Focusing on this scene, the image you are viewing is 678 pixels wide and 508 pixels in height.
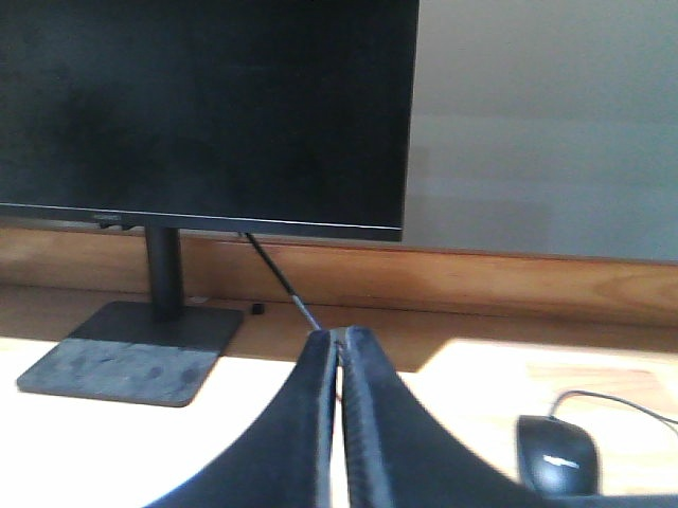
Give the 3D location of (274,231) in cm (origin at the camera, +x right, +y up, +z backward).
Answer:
(-6.1, 0.6, -48.2)

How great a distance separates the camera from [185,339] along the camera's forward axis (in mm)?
578

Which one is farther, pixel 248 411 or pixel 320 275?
pixel 320 275

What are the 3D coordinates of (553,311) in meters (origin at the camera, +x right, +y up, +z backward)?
(0.265, -0.092, -0.654)

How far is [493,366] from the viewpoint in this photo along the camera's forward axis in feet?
1.80

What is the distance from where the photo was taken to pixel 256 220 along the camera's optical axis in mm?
480

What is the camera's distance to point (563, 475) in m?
0.35

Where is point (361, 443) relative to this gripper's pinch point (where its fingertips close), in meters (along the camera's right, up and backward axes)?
(0.003, 0.000, 0.045)

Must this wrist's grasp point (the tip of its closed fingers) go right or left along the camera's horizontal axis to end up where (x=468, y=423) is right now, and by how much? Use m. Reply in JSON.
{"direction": "right", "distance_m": 0.111}

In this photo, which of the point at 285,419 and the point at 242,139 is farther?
the point at 242,139

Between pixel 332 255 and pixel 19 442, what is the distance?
0.37m

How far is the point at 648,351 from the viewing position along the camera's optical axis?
1.915 feet

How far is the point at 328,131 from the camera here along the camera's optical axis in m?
0.45

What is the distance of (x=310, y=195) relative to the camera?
18.34 inches

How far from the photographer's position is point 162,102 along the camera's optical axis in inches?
18.02

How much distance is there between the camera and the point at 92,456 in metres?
0.41

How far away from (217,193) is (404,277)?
28.0 cm

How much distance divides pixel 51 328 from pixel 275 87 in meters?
0.40

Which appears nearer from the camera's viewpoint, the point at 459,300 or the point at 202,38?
the point at 202,38

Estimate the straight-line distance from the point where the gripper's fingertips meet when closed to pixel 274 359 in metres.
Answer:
0.45

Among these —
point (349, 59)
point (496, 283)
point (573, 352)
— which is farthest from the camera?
point (496, 283)

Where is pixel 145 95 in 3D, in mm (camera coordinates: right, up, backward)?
(-171, 125, -458)

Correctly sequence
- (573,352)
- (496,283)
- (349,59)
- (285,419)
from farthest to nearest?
1. (496,283)
2. (573,352)
3. (349,59)
4. (285,419)

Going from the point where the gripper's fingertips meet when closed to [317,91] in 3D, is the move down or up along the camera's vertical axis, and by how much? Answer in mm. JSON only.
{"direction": "up", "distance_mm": 153}

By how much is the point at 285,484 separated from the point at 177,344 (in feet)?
1.77

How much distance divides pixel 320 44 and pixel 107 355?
0.38 meters

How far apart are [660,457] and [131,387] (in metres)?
0.47
